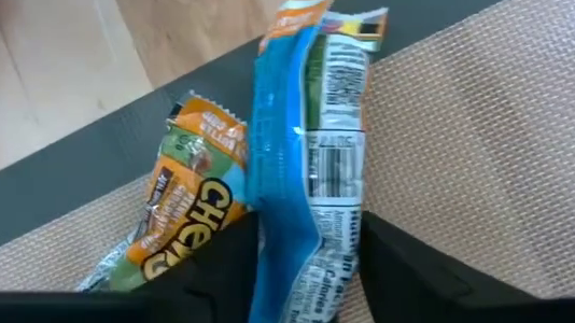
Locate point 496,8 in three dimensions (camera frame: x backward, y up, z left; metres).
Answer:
(-0.113, 0.049, -0.067)

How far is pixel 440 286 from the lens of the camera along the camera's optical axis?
62 millimetres

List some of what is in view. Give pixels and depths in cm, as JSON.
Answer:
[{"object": "blue-and-white wrapped bar", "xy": [307, 186], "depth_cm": 8.6}, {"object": "orange bar", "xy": [182, 213], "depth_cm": 8.6}]

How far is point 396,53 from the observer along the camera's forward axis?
0.375ft

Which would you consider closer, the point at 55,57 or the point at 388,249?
the point at 388,249

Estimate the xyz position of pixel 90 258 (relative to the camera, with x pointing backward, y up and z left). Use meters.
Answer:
(-0.118, -0.034, 0.068)

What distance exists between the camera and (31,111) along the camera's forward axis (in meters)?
0.124

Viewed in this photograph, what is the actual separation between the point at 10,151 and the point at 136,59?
58 millimetres

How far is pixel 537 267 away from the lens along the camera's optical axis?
109 mm

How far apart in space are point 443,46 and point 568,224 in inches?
2.65

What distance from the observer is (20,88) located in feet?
0.408

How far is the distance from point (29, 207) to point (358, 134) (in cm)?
11.7

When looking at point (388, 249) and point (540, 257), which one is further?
point (540, 257)

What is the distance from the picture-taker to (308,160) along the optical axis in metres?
0.086

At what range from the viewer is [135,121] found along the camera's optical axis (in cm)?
12.0

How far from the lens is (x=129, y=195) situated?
11.8 centimetres

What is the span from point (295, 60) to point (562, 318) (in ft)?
0.231
